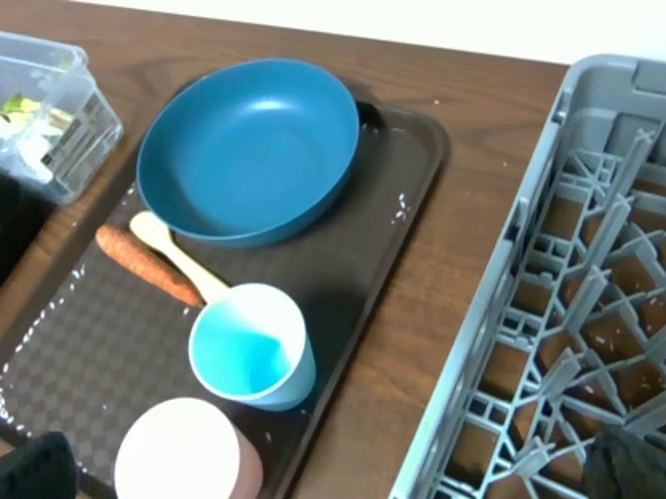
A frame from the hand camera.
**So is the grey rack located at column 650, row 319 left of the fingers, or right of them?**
right

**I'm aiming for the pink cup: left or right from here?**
left

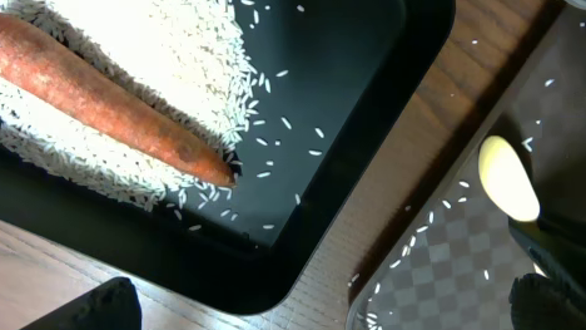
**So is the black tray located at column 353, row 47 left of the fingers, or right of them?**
right

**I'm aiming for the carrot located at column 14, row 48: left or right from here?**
left

